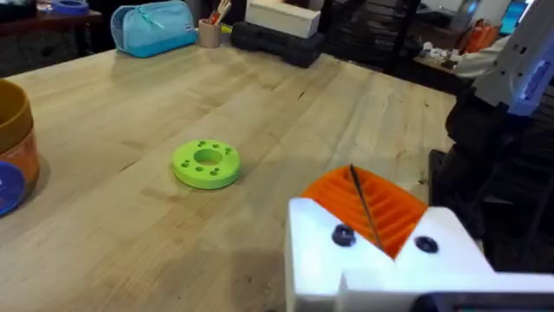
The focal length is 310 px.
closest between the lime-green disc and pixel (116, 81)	lime-green disc
